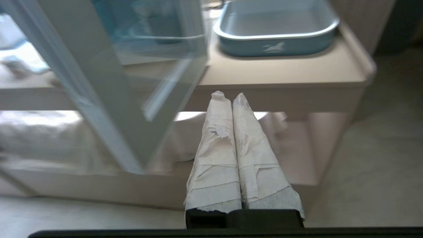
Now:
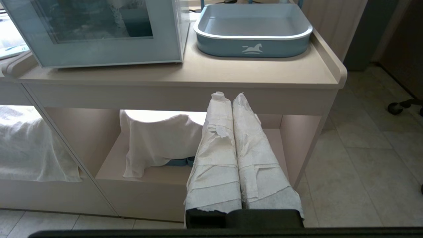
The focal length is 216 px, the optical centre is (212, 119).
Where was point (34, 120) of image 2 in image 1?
[74, 121]
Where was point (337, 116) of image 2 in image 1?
[368, 104]
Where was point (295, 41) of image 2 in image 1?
[318, 37]
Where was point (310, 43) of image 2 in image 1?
[336, 36]
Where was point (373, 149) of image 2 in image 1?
[410, 140]
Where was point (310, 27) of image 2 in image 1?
[334, 22]
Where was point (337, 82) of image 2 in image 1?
[364, 79]
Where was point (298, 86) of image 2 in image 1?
[322, 85]
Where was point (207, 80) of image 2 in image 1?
[230, 83]
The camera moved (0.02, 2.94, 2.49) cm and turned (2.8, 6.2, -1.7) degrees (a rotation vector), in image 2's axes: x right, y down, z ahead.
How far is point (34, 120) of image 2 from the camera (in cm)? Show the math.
Same point in image 1: (74, 121)
Lens distortion: small
Corrected for the turn = (74, 121) rotated by (-2.8, -6.2, 1.7) degrees = (38, 127)
Disparity in y = 127 - 120 = 7 px, too small to triangulate
Depth by eye: about 88.5 cm
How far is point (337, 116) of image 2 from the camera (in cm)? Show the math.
Same point in image 1: (368, 104)
Lens distortion: small
Corrected for the turn = (368, 104) rotated by (-2.8, -6.2, 1.7) degrees = (335, 119)
Disparity in y = 119 - 116 = 3 px, too small to triangulate
Depth by eye: about 170.4 cm
